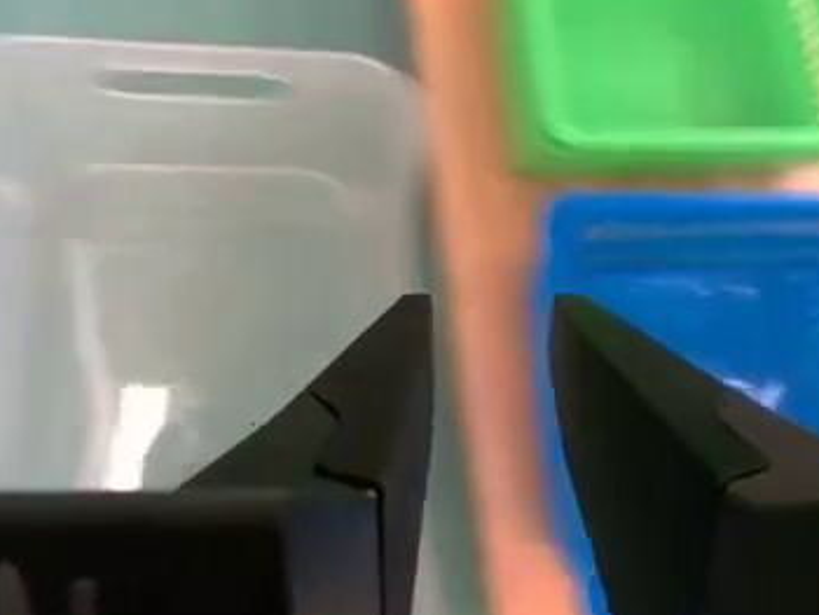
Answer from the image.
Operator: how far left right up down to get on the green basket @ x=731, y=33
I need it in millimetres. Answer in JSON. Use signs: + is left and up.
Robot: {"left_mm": -111, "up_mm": 13}
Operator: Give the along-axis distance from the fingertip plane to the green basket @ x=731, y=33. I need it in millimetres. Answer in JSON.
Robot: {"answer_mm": 225}
